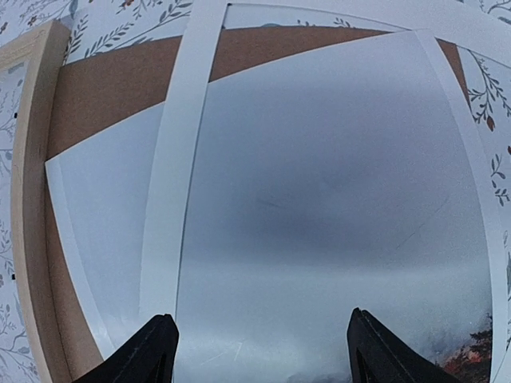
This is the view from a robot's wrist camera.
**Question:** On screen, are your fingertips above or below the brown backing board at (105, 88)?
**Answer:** Below

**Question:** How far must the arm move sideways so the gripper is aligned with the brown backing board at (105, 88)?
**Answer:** Left: 10.7 cm

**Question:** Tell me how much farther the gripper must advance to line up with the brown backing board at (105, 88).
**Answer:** 11.5 cm

